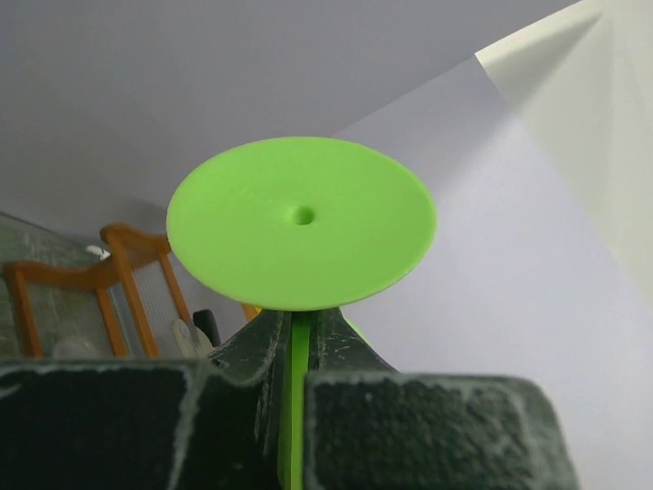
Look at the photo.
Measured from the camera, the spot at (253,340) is 9 centimetres away.
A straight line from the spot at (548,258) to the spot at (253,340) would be 76 centimetres long.
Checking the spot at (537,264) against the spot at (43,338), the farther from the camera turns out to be the spot at (537,264).
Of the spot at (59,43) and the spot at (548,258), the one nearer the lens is the spot at (59,43).
